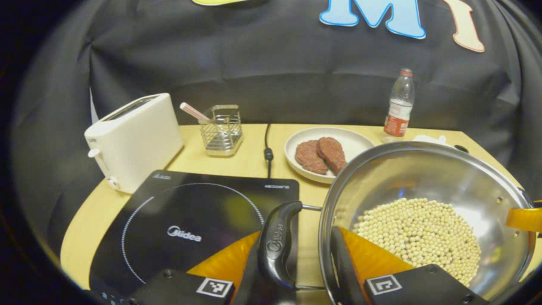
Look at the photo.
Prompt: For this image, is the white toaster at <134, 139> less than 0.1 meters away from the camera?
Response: no

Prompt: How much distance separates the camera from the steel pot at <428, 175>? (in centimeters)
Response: I'd estimate 19.1 centimeters.

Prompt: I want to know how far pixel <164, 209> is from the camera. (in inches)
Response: Its depth is about 9.8 inches.

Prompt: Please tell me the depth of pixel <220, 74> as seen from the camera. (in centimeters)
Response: Maybe 52.7 centimeters.

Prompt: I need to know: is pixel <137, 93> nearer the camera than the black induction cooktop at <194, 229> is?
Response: no

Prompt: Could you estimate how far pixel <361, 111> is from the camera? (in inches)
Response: Its depth is about 21.5 inches.

